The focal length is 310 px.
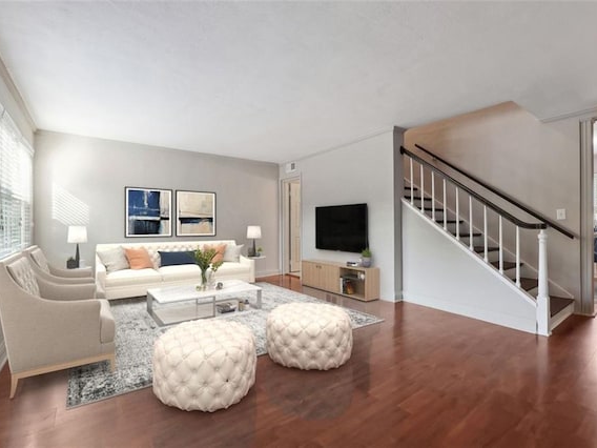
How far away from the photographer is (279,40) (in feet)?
7.70

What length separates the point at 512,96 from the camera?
3.35 m

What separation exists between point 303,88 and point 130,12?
1646 mm

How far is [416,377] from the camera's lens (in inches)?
91.4

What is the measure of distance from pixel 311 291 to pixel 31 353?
3.77m

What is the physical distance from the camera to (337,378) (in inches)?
91.1

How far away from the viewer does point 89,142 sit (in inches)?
196

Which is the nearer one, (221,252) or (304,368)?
(304,368)

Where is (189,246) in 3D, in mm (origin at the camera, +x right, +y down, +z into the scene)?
(-1998, 416, 5652)

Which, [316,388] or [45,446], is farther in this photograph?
[316,388]

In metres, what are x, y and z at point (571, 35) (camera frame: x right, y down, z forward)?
(2.02, -1.40, 2.27)

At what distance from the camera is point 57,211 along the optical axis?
472 cm

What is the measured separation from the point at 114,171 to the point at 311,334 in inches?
180

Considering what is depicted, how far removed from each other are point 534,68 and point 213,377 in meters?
3.63

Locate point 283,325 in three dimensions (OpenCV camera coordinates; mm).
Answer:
(-125, 832, 2518)

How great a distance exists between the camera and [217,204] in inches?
244

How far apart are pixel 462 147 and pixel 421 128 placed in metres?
0.86

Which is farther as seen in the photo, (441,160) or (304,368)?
(441,160)

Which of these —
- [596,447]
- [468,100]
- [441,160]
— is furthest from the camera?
[441,160]

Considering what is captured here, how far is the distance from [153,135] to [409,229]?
13.8ft

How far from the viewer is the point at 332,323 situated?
97.5 inches

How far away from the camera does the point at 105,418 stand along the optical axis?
1.86 m

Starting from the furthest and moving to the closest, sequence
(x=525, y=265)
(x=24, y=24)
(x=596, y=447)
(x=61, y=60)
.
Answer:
(x=525, y=265), (x=61, y=60), (x=24, y=24), (x=596, y=447)
